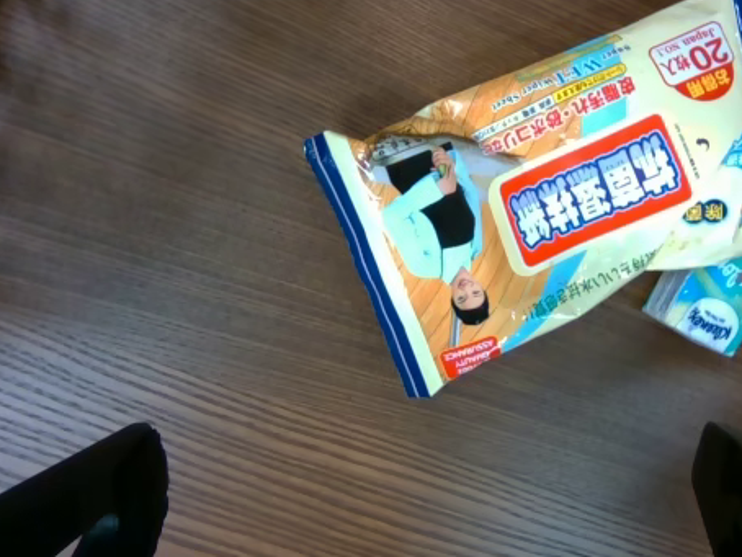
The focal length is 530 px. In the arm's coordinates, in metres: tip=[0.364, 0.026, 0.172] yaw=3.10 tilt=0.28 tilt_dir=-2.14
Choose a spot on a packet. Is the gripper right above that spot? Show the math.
Packet: pixel (598, 170)
Spot straight below the gripper: (380, 269)
Offset right in the image ≈ 0.100 m
Offset up in the image ≈ 0.044 m
Image right, in the arm's axes = (cos(yaw), sin(yaw)) = (cos(3.10), sin(3.10)) = (-0.999, 0.042)
Image up, in the arm's axes = (-sin(yaw), cos(yaw)) = (-0.042, -0.999)
Move = offset right × image right + offset up × image up = 0.100 × (-0.999, 0.042) + 0.044 × (-0.042, -0.999) = (-0.102, -0.040) m
New position = tip + move = (0.364, 0.026) + (-0.102, -0.040) = (0.262, -0.014) m
Length of the move = √((-0.102)² + (-0.040)²) = 0.110 m
Lined up (within 0.02 m)? 0.110 ≥ 0.02, so no
